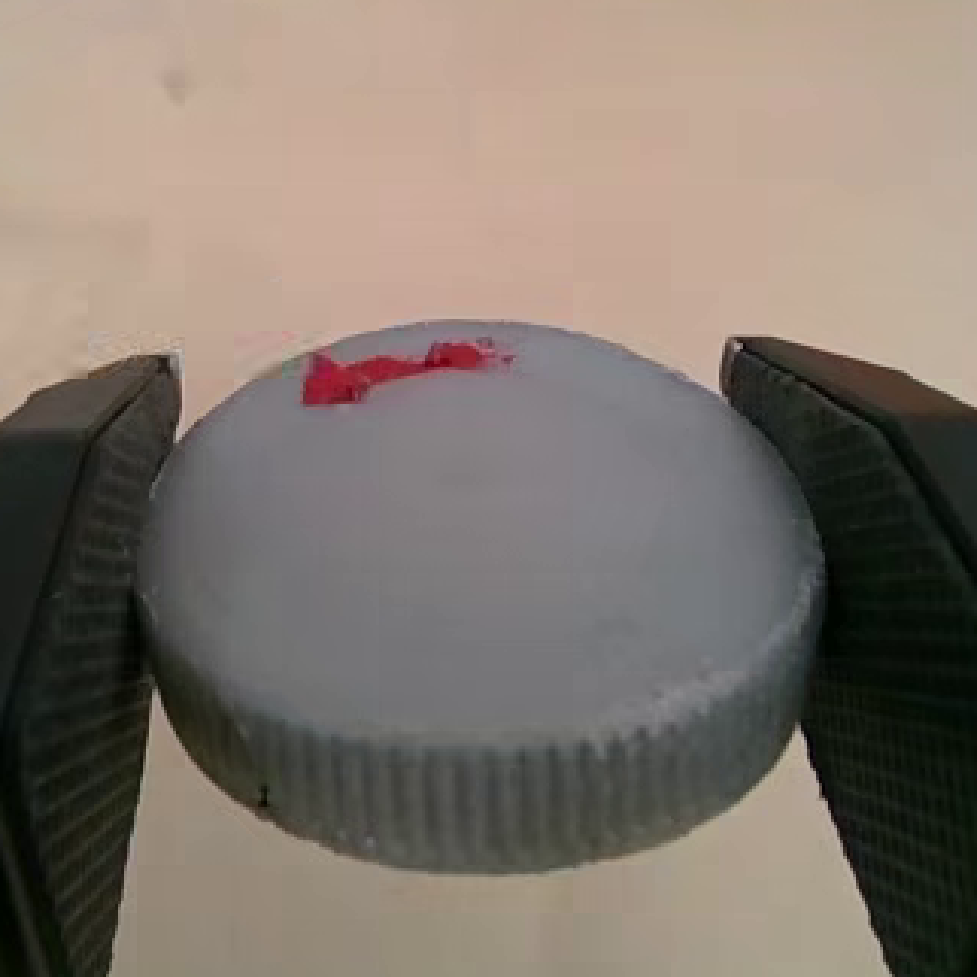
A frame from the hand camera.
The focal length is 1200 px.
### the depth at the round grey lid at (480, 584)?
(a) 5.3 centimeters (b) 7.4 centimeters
(b)

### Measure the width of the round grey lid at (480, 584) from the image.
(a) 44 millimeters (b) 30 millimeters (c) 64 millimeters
(a)

